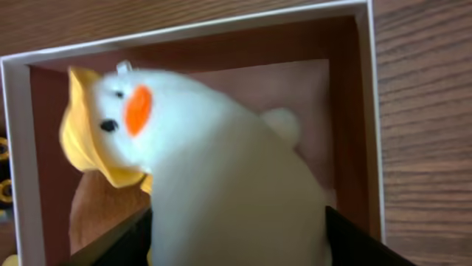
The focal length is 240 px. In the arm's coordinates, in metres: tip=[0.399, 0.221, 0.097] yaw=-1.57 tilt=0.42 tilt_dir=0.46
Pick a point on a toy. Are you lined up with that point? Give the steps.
Toy: at (153, 125)
Where the gripper would land: (233, 220)
Gap right in the image: about -0.032 m
Gap up in the image: about 0.037 m
Image right, in the arm's axes = (cos(yaw), sin(yaw)) = (cos(-1.57), sin(-1.57)) = (0.001, -1.000)
Image up, in the arm's axes = (-sin(yaw), cos(yaw)) = (1.000, 0.001)
Move = gap right * image right + gap up * image up = -0.032 * (0.001, -1.000) + 0.037 * (1.000, 0.001) = (0.037, 0.032) m
New position = tip + move = (0.399, 0.221) + (0.037, 0.032) = (0.436, 0.253) m
Distance to move = sqrt(0.037^2 + 0.032^2) = 0.049 m
Lined up (within 0.02 m)? 0.049 >= 0.02, so no
